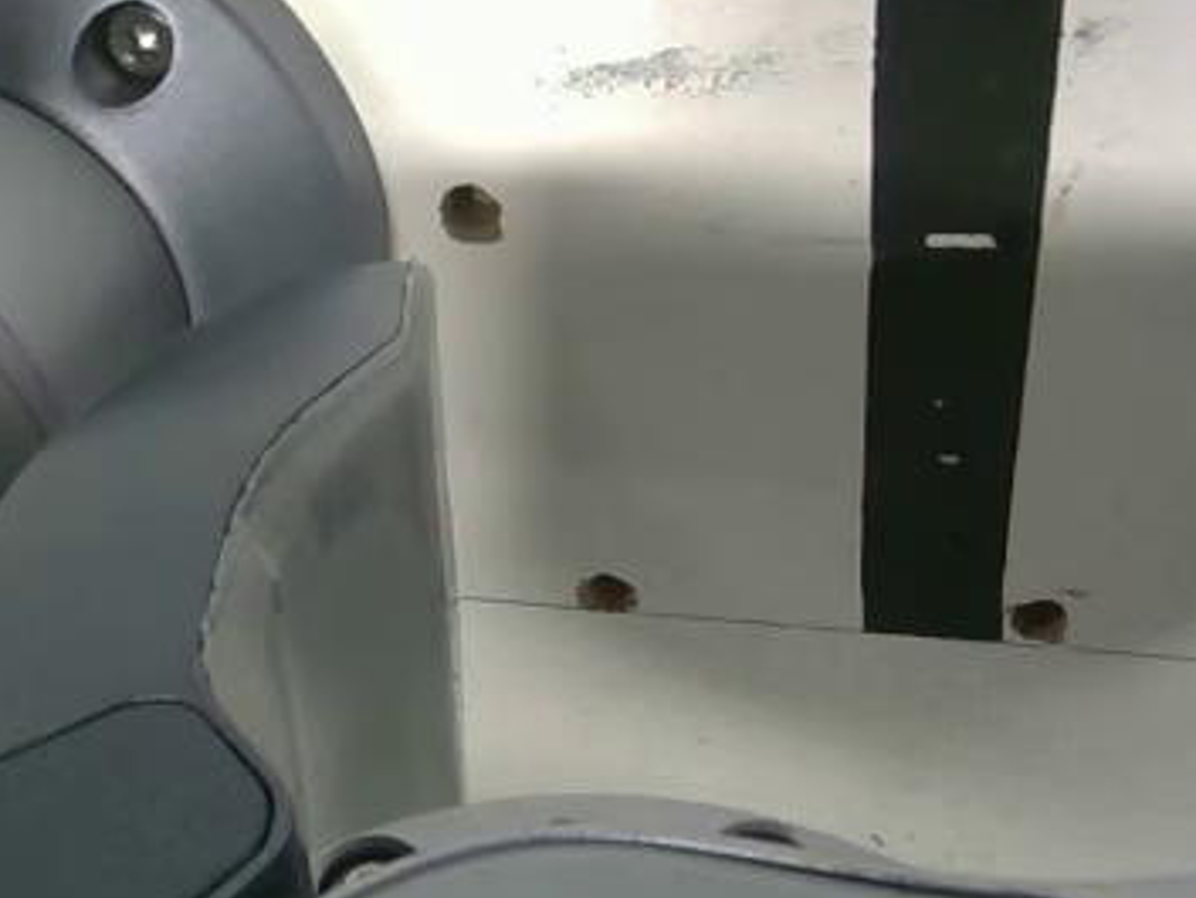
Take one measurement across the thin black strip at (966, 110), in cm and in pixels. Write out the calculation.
Real size ~ 2.0 cm
Edge pixels: (873, 108), (1052, 112)
Apparent size = sqrt((1052 - 873)**2 + (112 - 108)**2) = 179 px
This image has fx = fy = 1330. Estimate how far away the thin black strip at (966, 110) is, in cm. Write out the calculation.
Depth = focal length * real size / apparent size = 1330 * 2.0 / 179 = 14.9 cm
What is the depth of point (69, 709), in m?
0.075
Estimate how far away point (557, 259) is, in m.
0.182
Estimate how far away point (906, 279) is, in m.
0.169
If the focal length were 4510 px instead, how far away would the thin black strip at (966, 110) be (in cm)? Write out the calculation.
Depth = focal length * real size / apparent size = 4510 * 2.0 / 179 = 50.4 cm
